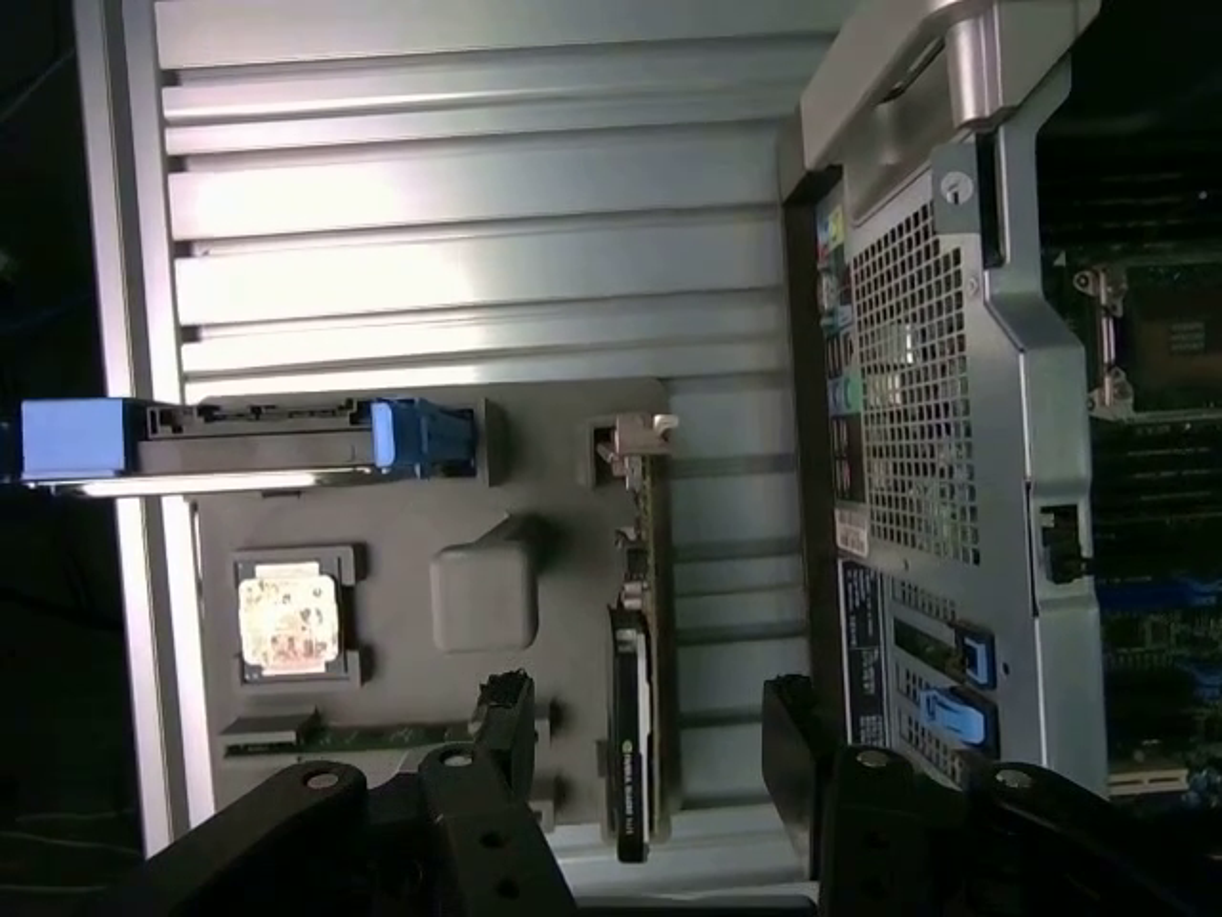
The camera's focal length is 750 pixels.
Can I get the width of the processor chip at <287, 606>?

The processor chip at <287, 606> is approximately 4.4 centimeters in width.

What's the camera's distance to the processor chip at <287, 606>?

The estimated depth of the processor chip at <287, 606> from the camera is 33.1 centimeters.

